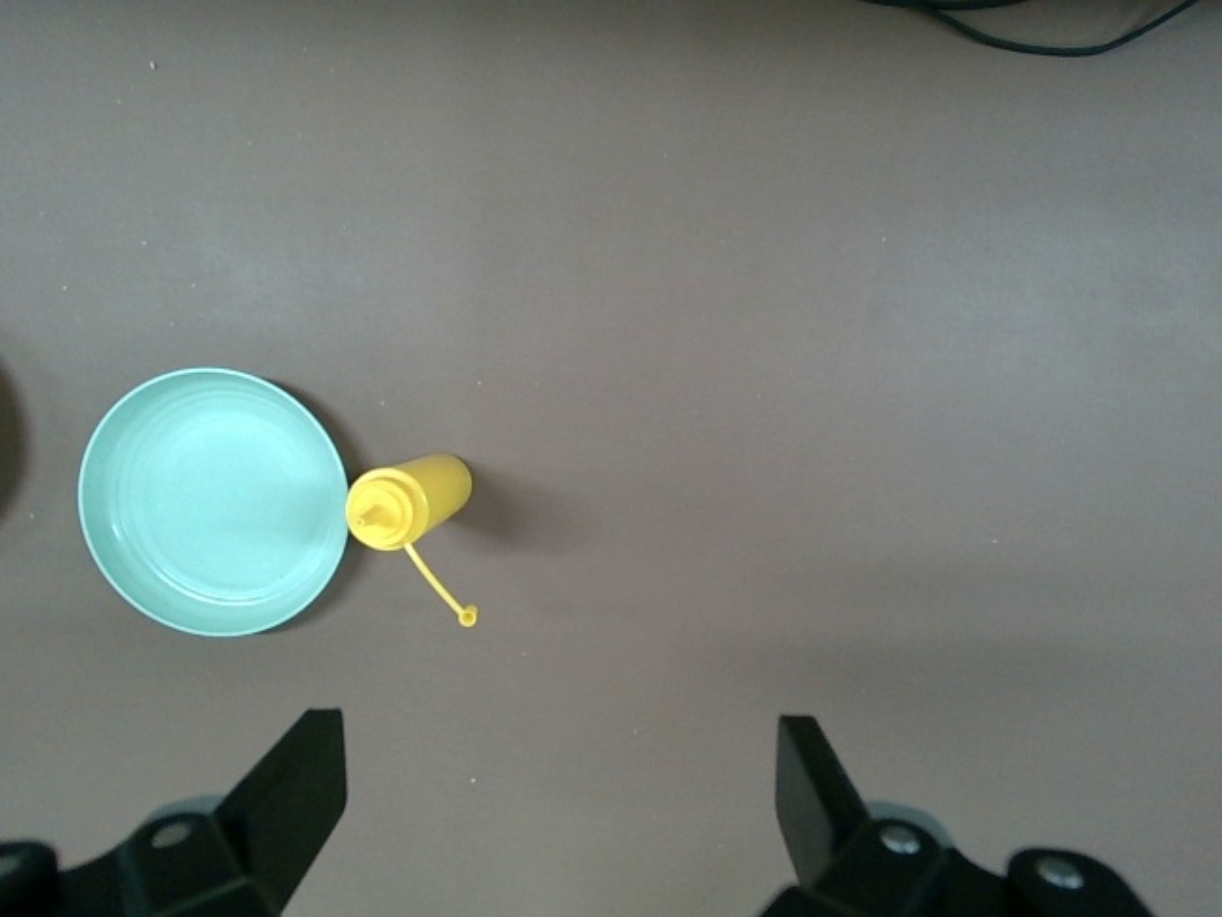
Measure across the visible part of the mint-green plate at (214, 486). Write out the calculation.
Physical size ≈ 19.6 cm
Edge pixels: (212, 369), (212, 635)
Apparent size = 635 - 369 = 266 px
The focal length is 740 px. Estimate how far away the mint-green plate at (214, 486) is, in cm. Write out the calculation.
Depth = focal length * physical size / apparent size = 740 * 19.6 / 266 = 54.5 cm
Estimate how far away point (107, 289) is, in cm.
54.5
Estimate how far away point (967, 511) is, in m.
0.559
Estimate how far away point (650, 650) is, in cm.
57.0
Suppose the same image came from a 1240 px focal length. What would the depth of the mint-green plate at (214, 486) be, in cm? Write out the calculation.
Depth = focal length * physical size / apparent size = 1240 * 19.6 / 266 = 91.4 cm
